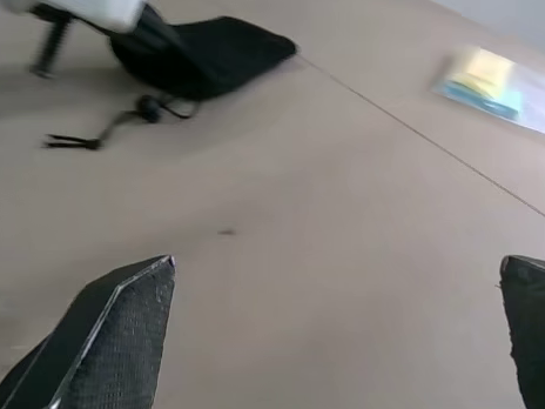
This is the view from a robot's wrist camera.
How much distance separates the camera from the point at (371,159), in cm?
33.2 centimeters
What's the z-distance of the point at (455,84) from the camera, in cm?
45.2 centimeters
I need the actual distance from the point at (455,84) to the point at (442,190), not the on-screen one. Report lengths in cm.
18.4 centimeters
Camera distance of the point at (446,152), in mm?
361 millimeters
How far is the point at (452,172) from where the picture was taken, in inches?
13.4 inches
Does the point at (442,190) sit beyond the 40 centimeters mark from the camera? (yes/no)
No
